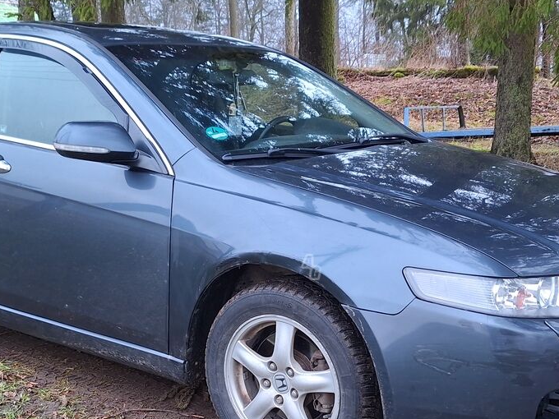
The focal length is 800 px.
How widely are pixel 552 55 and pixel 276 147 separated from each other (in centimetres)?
555

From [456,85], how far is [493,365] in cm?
2324

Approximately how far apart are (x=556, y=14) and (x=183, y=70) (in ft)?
16.0

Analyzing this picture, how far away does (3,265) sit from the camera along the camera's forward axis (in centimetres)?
386

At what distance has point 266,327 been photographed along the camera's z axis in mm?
3145

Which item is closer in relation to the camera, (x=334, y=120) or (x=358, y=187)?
(x=358, y=187)

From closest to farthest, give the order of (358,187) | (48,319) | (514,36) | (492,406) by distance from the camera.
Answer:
(492,406) < (358,187) < (48,319) < (514,36)

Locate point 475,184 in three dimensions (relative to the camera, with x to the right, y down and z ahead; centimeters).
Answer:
(85, -11, 342)

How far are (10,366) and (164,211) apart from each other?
152 centimetres

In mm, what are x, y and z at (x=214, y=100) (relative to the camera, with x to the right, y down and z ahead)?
(-295, -498, 3731)

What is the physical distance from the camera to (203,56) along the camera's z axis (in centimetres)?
408

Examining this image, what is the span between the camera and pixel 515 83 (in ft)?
30.3

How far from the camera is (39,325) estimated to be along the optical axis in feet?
12.5

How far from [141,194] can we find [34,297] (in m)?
0.85

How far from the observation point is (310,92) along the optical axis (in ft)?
14.0

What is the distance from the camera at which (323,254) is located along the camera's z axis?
9.51 ft

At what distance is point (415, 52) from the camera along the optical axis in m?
13.8

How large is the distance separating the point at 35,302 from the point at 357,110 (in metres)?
1.94

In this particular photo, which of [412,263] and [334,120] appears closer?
[412,263]

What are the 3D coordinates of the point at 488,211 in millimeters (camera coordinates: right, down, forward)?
(813, 9, 3065)

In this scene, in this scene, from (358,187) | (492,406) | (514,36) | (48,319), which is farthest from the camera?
(514,36)

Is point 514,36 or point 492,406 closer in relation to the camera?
point 492,406

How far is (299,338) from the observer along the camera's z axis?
3070mm
